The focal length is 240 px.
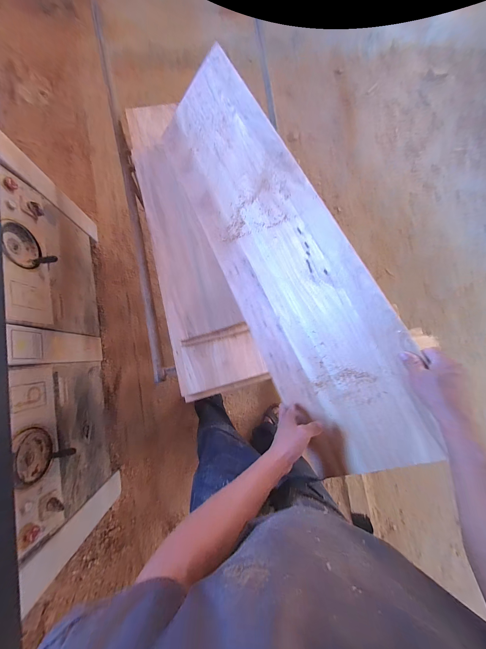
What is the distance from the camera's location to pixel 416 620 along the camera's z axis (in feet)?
0.765

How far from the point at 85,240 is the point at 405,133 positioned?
2.074 metres

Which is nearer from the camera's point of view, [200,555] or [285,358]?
[200,555]

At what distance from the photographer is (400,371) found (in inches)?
17.99

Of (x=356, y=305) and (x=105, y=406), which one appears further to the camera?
(x=105, y=406)

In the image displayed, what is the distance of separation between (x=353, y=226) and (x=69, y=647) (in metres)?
1.820

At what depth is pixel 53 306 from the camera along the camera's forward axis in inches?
35.30

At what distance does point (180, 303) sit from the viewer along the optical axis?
0.686 m

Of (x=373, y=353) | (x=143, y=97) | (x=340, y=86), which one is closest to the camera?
(x=373, y=353)

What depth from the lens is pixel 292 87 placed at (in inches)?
61.53

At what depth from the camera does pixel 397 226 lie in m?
1.511

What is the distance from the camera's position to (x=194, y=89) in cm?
76.4

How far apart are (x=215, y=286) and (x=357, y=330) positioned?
401mm

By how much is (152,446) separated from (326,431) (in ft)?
3.491

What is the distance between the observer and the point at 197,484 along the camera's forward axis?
0.629 meters

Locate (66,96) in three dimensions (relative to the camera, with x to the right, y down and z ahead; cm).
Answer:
(-109.8, -141.9, 150.2)

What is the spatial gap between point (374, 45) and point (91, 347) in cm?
249.6

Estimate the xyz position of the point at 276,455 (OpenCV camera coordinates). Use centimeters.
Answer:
(6.1, 23.6, 43.6)

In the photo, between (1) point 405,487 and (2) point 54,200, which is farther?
(1) point 405,487

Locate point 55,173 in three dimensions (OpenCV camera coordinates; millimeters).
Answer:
(-1092, -881, 1407)

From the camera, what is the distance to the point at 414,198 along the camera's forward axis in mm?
1488

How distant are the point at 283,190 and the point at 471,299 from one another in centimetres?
147.0

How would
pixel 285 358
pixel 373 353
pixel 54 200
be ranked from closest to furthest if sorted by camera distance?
pixel 373 353 → pixel 285 358 → pixel 54 200
